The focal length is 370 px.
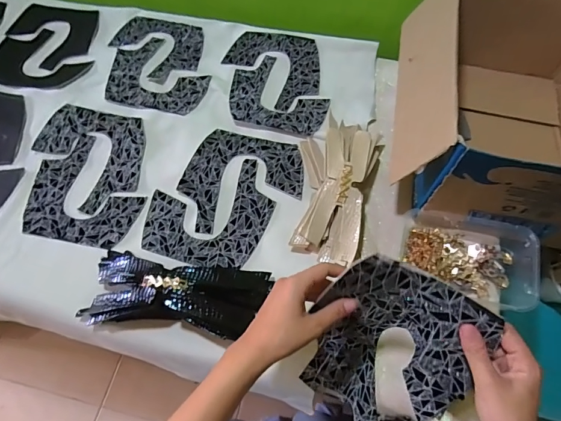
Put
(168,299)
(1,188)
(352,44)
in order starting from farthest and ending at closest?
(352,44)
(1,188)
(168,299)

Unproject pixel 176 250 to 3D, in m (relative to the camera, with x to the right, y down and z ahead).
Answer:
(-0.154, 0.059, 0.550)

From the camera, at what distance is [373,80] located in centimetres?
70.0

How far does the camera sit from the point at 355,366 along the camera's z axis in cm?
48.1

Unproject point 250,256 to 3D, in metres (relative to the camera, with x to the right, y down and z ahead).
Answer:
(-0.044, 0.068, 0.550)

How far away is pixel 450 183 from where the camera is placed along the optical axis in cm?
46.7

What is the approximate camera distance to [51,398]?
1115 mm

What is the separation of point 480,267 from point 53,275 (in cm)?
60.4

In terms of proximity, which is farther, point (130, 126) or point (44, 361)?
point (44, 361)

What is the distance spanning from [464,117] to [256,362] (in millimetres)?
557

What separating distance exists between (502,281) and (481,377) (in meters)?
0.223

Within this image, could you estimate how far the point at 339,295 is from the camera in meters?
0.390

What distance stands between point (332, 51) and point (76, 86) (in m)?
0.478

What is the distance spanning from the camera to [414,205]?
0.555 m

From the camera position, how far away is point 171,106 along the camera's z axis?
65.2 cm

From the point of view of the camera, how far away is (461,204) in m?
0.497

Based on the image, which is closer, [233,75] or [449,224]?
[449,224]

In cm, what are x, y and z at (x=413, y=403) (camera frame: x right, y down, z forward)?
(16.2, 23.6, 45.4)

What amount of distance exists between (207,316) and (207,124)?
328 mm

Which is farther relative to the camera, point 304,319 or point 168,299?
point 168,299

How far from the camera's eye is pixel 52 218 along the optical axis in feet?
1.879

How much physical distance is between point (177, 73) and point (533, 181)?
58.7 cm

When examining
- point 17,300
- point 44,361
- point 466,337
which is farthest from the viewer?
point 44,361
